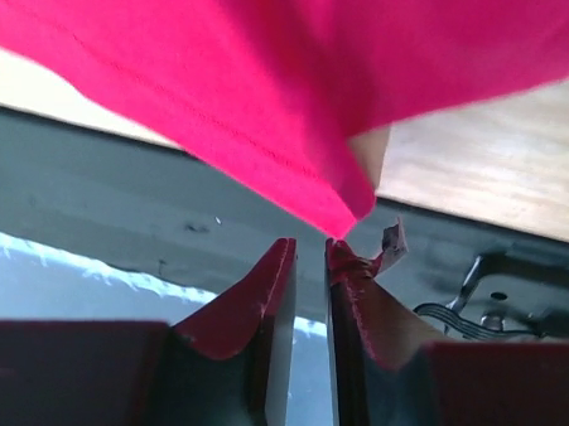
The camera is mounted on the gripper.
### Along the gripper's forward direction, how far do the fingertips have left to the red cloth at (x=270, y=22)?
Approximately 3.5 cm.

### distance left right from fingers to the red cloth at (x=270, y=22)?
Left: 1.0 cm.

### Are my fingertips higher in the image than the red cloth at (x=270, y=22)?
No.

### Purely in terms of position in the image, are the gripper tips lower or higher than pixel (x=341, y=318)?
Higher.

